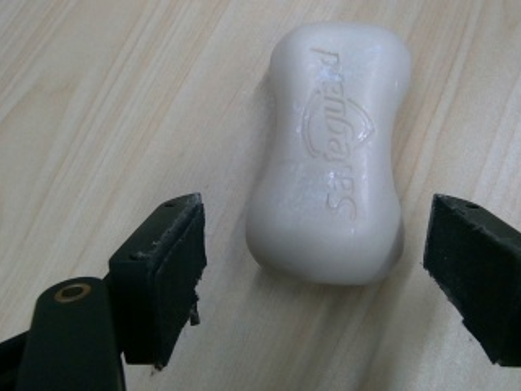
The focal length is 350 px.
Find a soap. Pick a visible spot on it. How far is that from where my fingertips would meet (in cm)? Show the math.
Where the fingertips would meet: pixel (315, 219), depth ~ 11.4 cm
Soap: pixel (331, 147), depth ~ 11.0 cm
Ahead = object depth - fingertip depth = 11.0 - 11.4 = -0.4 cm
Right of the fingertips ~ 0.5 cm
Down from the fingertips ~ -2.2 cm
Total distance = sqrt(ahead**2 + right**2 + down**2) = sqrt((-0.4)**2 + 0.5**2 + (-2.2)**2) = 2.3 cm
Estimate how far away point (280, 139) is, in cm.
11.5
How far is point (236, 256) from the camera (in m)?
0.138
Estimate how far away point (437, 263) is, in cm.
9.3
